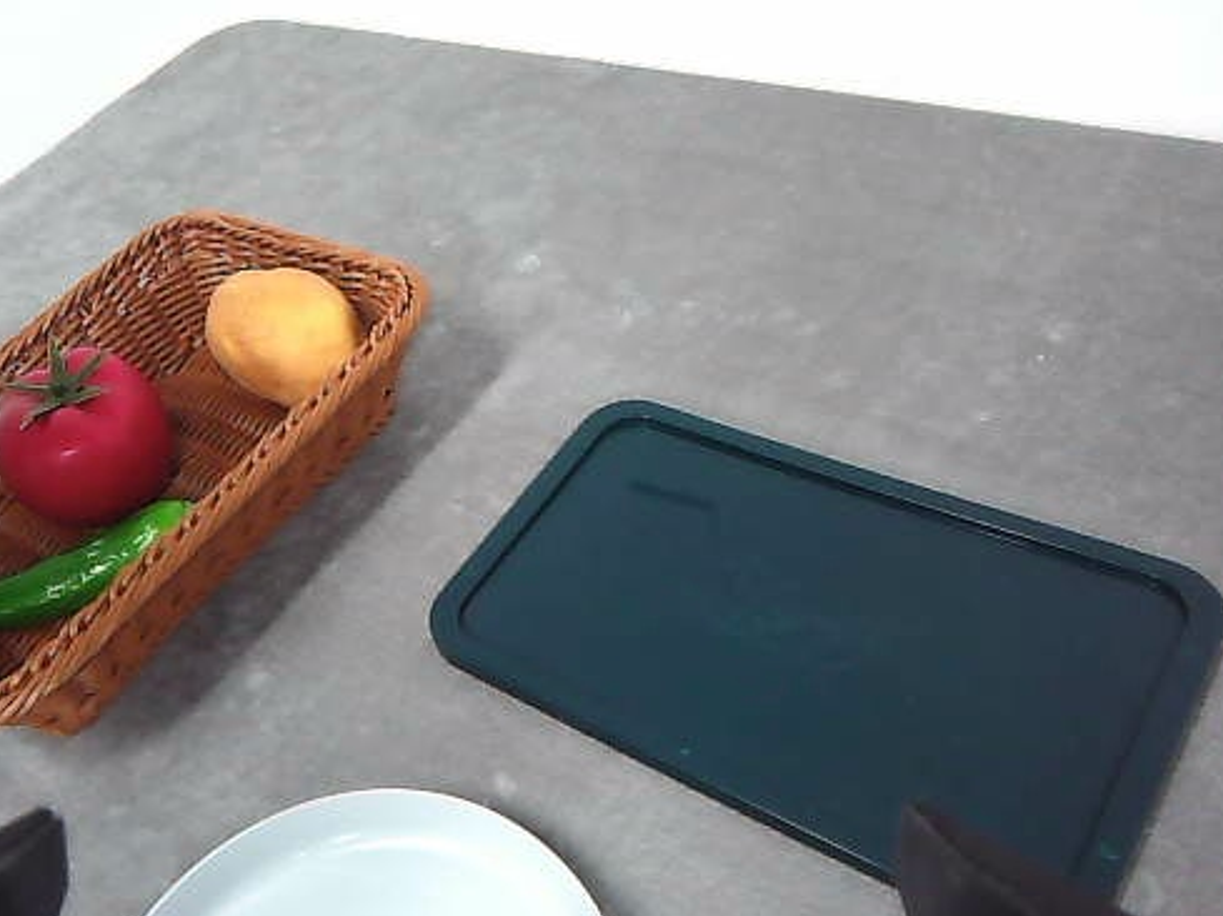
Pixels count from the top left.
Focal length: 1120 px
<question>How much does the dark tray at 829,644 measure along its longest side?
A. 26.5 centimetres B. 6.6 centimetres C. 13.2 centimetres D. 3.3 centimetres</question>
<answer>A</answer>
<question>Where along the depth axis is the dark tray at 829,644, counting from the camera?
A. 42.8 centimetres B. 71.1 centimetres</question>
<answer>A</answer>
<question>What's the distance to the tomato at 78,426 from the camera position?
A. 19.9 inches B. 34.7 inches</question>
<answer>A</answer>
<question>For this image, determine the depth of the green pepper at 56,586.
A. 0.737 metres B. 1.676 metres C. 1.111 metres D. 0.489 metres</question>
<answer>D</answer>
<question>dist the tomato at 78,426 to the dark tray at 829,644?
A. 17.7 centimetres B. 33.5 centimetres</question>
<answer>B</answer>
